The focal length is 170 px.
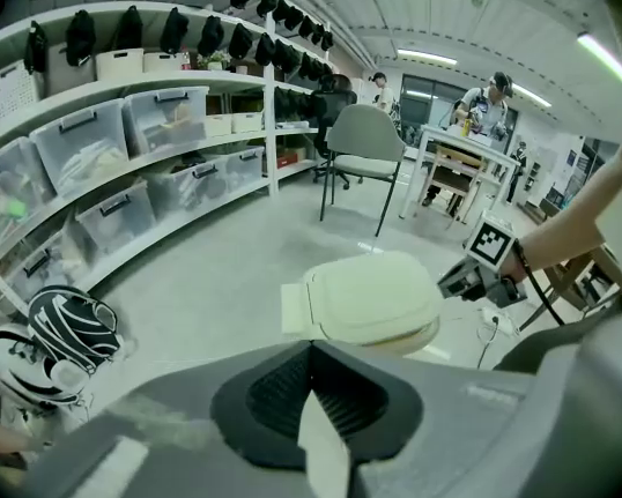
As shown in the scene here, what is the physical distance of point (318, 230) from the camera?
1229 mm

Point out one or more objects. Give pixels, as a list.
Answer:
- shelving (105, 149)

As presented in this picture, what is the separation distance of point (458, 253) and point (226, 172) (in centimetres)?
182.1

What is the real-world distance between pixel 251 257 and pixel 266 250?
10.2 centimetres

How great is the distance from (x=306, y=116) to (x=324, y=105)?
0.27 meters

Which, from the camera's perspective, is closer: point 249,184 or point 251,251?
point 251,251

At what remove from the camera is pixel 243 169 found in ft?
4.11

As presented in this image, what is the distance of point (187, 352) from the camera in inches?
21.56

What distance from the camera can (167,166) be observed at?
33.34 inches

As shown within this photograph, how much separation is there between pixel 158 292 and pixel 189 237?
49.2 centimetres

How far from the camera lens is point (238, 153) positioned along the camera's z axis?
112.0 cm

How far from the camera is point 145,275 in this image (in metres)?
0.80

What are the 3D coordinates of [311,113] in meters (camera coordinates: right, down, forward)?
(0.018, -1.454, 1.605)

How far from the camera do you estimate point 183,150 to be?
29.31 inches

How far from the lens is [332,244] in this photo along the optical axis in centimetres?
111.6

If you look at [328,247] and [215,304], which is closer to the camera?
[215,304]

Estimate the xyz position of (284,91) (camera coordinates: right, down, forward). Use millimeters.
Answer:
(-210, -1356, 1196)
